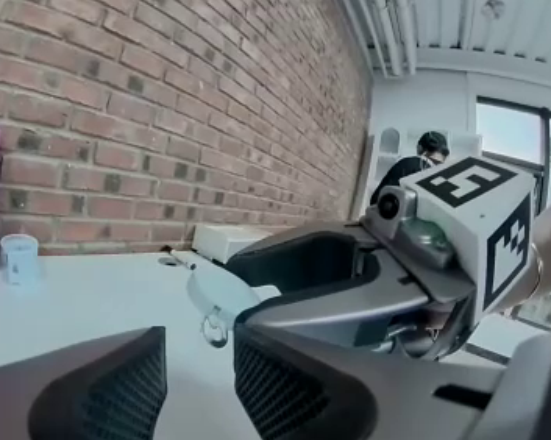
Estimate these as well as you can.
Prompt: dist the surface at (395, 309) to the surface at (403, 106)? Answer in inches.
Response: around 120.8 inches

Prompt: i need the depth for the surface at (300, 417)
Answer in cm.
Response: around 6.6 centimetres

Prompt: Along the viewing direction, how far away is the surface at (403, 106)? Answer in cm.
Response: around 252.0 centimetres

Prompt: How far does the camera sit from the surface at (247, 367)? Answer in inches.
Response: around 3.7 inches

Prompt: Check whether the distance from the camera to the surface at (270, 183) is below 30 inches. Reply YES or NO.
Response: NO

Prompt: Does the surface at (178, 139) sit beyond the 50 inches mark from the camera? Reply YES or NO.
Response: NO

